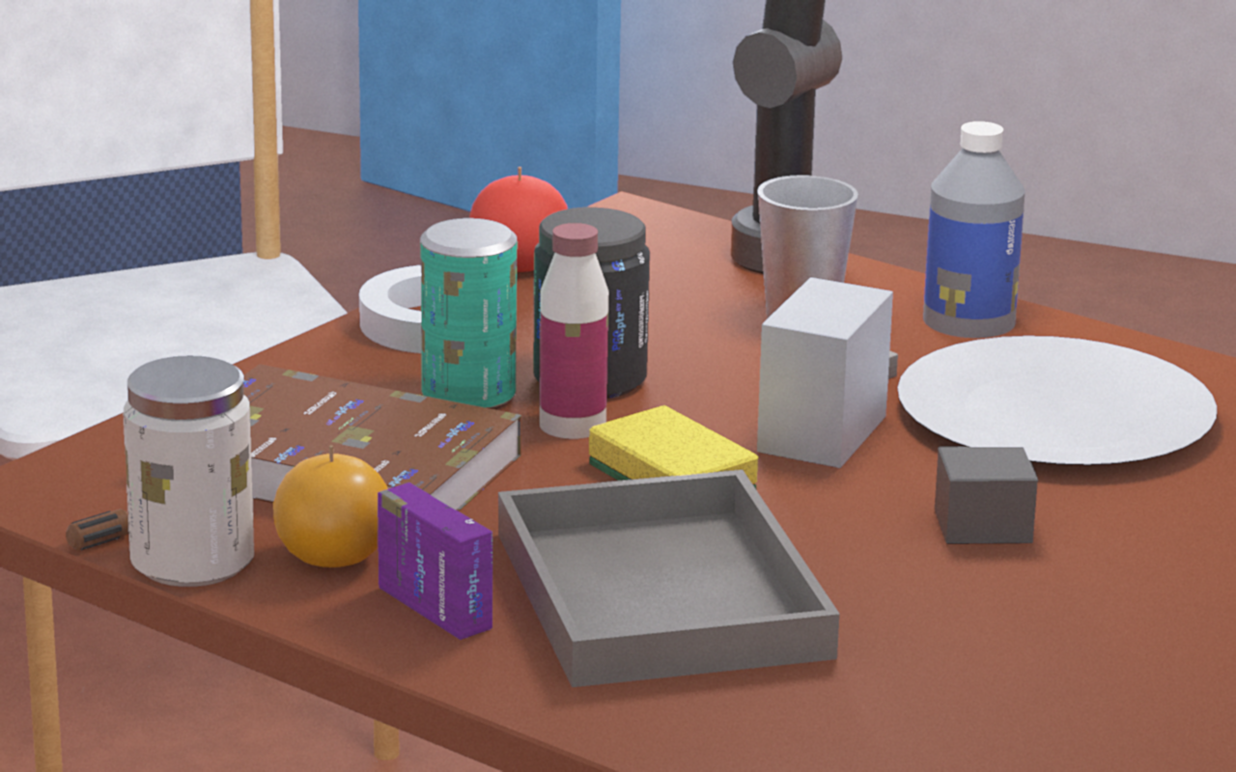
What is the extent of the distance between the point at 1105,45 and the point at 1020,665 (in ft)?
10.34

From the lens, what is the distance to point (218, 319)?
341.4 centimetres

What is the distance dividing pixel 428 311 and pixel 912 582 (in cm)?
41.2

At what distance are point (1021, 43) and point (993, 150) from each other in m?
2.70

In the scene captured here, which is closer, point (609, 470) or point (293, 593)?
point (293, 593)

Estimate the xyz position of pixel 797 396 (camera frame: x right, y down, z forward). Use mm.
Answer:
(119, 7, 2069)

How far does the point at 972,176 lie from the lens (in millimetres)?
2253

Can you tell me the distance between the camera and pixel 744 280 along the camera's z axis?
238.8 centimetres

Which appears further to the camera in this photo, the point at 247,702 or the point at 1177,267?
the point at 1177,267

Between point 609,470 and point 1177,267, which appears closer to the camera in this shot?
point 609,470

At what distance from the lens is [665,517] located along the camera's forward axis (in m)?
1.99

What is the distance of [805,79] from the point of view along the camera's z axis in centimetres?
233.8

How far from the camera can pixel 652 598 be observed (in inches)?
74.44

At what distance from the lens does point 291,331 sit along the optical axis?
11.113 ft

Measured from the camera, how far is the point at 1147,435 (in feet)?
6.93

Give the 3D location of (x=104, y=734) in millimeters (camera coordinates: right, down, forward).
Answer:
(-577, 393, 3491)

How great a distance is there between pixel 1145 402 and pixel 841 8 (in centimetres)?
288.6
